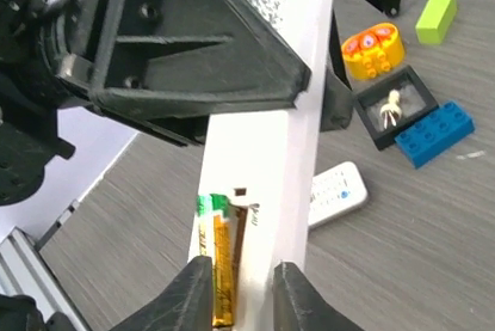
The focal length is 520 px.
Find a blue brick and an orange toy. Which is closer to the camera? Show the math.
Blue brick: at (434, 133), depth ~ 47.4 cm
Orange toy: at (372, 49), depth ~ 55.1 cm
Compare the depths: 47.4 < 55.1
Closer to the camera: blue brick
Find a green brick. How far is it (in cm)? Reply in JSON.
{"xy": [435, 14], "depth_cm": 54.2}
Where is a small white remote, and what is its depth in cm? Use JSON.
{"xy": [338, 192], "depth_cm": 49.0}
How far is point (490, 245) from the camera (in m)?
0.417
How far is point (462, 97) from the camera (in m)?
0.503
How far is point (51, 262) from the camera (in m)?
0.692
